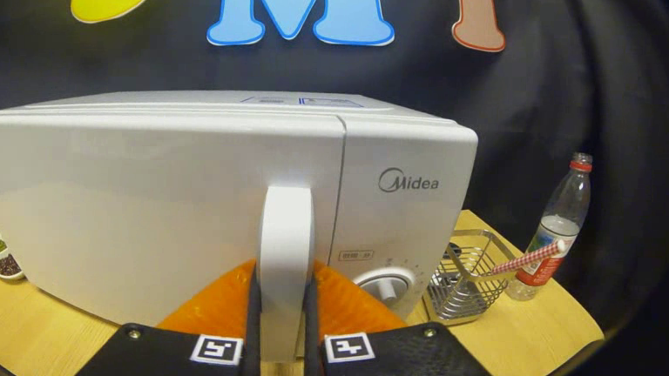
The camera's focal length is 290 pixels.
What depth does the camera see the point at (410, 245) at?
[1] 13.8cm [2] 9.1cm [3] 6.0cm
-> 1
how far away is the point at (371, 268) from the point at (398, 88)
[1] 43.7cm [2] 21.0cm [3] 10.1cm [4] 90.8cm
-> 1
the depth at the point at (371, 268)?
[1] 14.1cm [2] 8.6cm
-> 1
